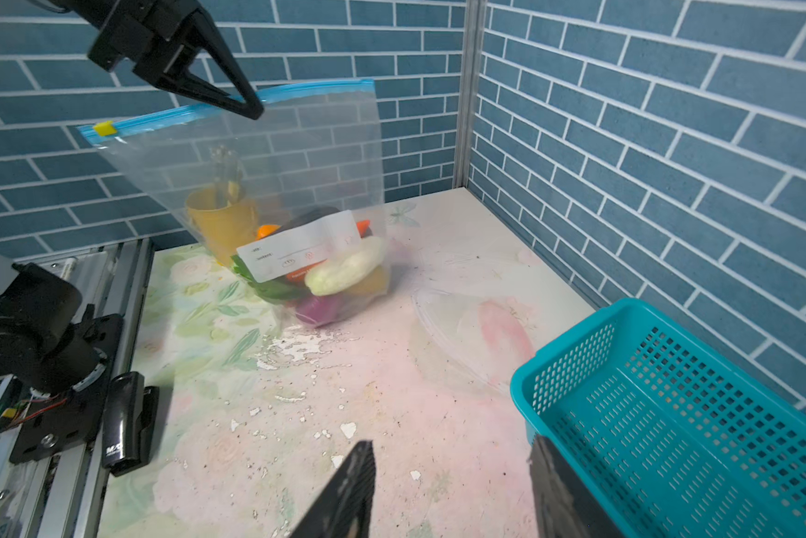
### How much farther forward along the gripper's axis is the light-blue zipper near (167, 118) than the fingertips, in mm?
approximately 242mm

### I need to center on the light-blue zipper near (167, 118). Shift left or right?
left

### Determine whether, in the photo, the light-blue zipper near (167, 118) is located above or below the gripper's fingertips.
above

